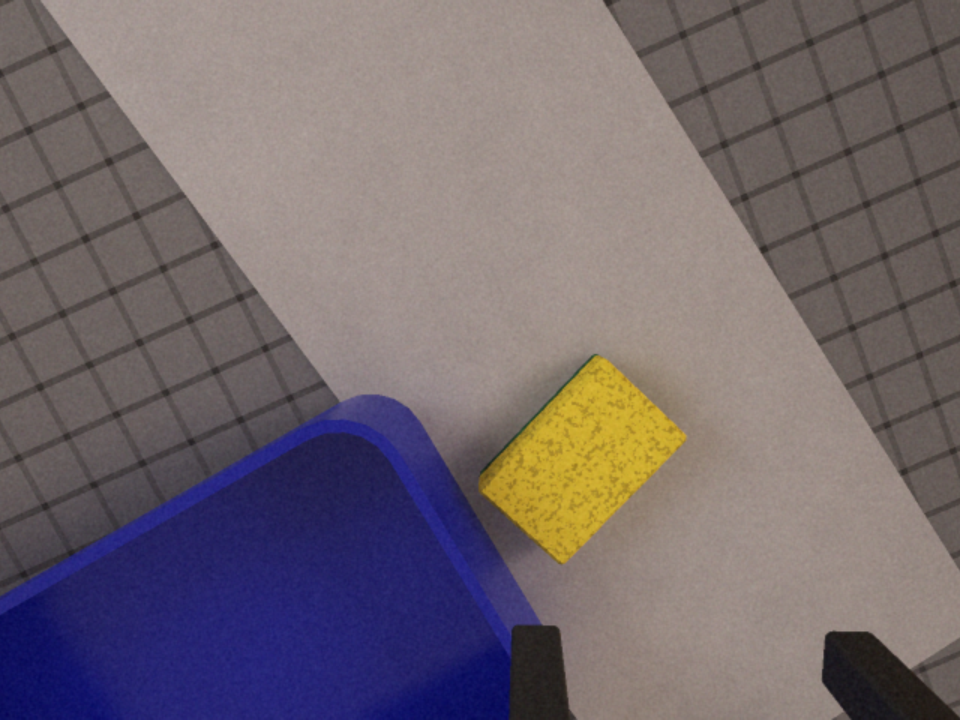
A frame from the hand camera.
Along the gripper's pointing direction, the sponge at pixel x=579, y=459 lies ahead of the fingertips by 0.16 m.
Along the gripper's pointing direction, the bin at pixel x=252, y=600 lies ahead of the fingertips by 0.18 m.
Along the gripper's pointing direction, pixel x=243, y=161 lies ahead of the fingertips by 0.18 m.
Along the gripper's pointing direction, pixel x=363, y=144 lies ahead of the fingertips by 0.18 m.
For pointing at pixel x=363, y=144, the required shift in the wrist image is up.
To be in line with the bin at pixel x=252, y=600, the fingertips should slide 0.17 m left.
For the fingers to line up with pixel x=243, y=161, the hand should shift 0.16 m left.
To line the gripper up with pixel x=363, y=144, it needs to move 0.10 m left.
